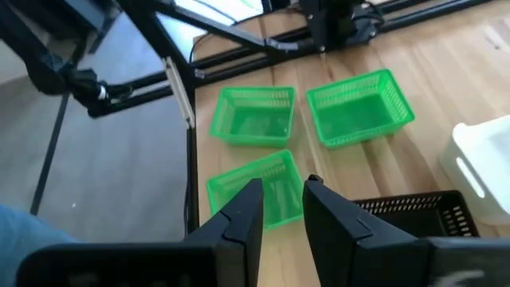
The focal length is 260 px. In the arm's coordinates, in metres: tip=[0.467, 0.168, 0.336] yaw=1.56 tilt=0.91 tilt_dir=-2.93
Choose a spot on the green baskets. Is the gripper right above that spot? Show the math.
Green baskets: at (279, 195)
Where the gripper would land: (328, 263)
Offset right in the picture ≈ -0.070 m
Offset up in the picture ≈ 0.110 m
Picture right, in the arm's axes = (cos(yaw), sin(yaw)) = (cos(1.56), sin(1.56)) = (0.011, 1.000)
Picture up, in the arm's axes = (-sin(yaw), cos(yaw)) = (-1.000, 0.011)
Move = offset right · picture right + offset up · picture up = -0.070 · (0.011, 1.000) + 0.110 · (-1.000, 0.011) = (-0.111, -0.069) m
New position = tip + move = (0.467, 0.168) + (-0.111, -0.069) = (0.356, 0.099) m
Length of the move = √((-0.111)² + (-0.069)²) = 0.131 m
Lined up (within 0.02 m)? 0.131 ≥ 0.02, so no
